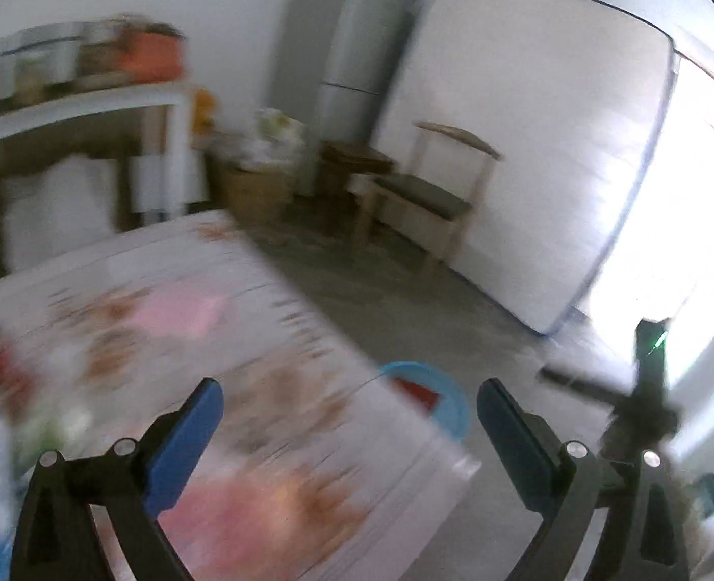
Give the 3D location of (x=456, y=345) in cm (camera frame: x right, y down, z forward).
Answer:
(39.3, 21.3, 117.9)

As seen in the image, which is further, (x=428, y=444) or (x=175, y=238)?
(x=175, y=238)

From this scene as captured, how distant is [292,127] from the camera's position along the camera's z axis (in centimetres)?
156.4

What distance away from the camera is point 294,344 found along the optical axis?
0.352 metres

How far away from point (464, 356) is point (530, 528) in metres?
0.695

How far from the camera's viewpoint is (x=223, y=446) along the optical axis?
23.4cm

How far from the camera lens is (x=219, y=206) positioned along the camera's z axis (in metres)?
1.457

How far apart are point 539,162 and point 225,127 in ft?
6.092

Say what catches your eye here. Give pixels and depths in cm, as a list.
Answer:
- blurred table (255, 300): 39.4 cm

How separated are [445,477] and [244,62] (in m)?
2.215

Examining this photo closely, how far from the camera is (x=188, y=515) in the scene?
0.173 meters

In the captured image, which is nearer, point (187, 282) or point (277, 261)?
point (187, 282)

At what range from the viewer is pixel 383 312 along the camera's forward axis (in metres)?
1.219

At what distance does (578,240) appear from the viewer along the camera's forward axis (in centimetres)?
117.1

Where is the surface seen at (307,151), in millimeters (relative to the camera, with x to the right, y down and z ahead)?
(-283, -807, 1680)

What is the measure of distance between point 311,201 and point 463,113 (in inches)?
39.59

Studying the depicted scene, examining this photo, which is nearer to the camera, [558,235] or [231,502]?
[231,502]

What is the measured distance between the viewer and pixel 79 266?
0.340 meters
